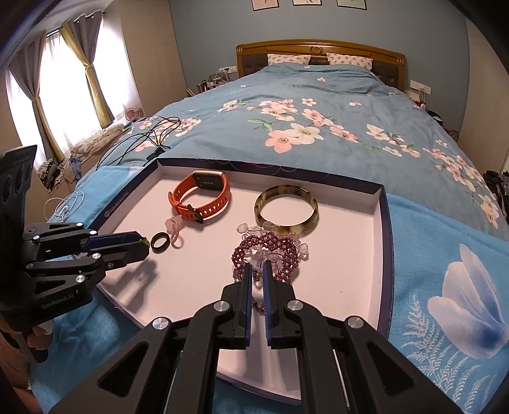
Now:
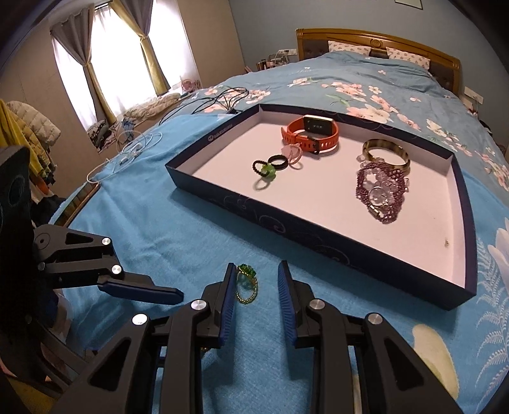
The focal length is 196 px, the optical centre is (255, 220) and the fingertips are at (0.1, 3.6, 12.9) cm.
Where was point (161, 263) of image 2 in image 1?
[82, 348]
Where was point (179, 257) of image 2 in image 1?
[92, 344]
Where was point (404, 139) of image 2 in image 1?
[312, 179]
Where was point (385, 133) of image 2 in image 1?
[288, 176]
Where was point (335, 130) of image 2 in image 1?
[223, 187]
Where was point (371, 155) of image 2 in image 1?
[261, 216]
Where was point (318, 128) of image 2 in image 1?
[209, 184]
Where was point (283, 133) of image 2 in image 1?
[169, 200]
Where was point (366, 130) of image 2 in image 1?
[265, 176]
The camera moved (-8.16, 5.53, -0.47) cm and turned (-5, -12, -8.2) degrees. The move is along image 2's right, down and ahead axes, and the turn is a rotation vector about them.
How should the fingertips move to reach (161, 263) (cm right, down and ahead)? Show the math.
Match in image 1: (82, 348)
Lens distortion: too large to triangulate
Depth by eye ≈ 15.2 cm
Right of the camera ≈ -8.1 cm
Down from the camera ≈ 3.7 cm
From the fingertips = (right, down, depth) - fingertips = (-8.1, 3.7, 15.2) - (0.1, 3.6, 12.9) = (-8.2, 0.1, 2.3) cm
Would closing now pinch that exact spot? no
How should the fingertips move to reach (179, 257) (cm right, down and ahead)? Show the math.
Match in image 1: (92, 344)
Lens distortion: too large to triangulate
Depth by eye ≈ 15.3 cm
Right of the camera ≈ -6.3 cm
Down from the camera ≈ 3.1 cm
From the fingertips = (right, down, depth) - fingertips = (-6.3, 3.1, 15.3) - (0.1, 3.6, 12.9) = (-6.4, -0.5, 2.4) cm
Would closing now pinch that exact spot? no
